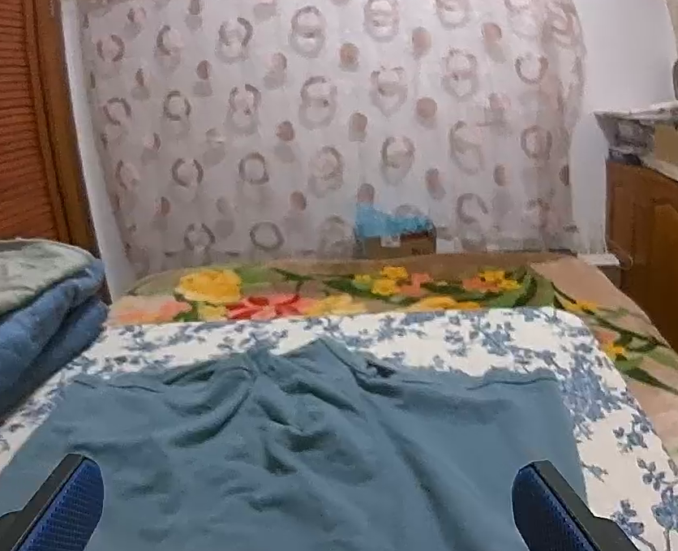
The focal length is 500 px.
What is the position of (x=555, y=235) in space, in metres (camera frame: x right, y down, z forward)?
(0.992, -0.195, 2.146)

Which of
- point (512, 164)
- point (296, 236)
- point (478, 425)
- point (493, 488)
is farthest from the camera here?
point (296, 236)

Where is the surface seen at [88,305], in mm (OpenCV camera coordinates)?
(-298, 32, 545)

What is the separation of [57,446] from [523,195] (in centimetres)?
212.5

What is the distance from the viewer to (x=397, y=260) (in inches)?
63.37

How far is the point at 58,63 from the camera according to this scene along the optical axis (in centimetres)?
196.8

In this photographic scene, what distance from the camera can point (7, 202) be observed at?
3.655 ft

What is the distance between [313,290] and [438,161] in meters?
1.035

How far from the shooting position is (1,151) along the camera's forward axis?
108.6 cm

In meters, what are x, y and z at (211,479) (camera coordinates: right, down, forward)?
(-0.082, 0.132, 0.298)

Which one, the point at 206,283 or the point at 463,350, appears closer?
the point at 463,350

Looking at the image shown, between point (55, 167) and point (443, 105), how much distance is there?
1560 mm

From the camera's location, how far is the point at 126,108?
2162mm

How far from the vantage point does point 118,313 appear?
4.373 feet

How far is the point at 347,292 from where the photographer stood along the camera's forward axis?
139.8 cm

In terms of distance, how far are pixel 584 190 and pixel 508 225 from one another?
417 mm

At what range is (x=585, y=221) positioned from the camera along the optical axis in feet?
7.045

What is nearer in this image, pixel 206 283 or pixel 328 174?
pixel 206 283

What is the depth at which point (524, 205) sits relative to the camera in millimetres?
2127

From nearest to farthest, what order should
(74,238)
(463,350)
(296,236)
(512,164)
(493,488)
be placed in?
(493,488) < (463,350) < (74,238) < (512,164) < (296,236)

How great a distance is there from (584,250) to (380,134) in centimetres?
108.9

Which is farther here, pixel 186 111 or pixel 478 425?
pixel 186 111

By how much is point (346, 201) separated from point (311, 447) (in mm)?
1982
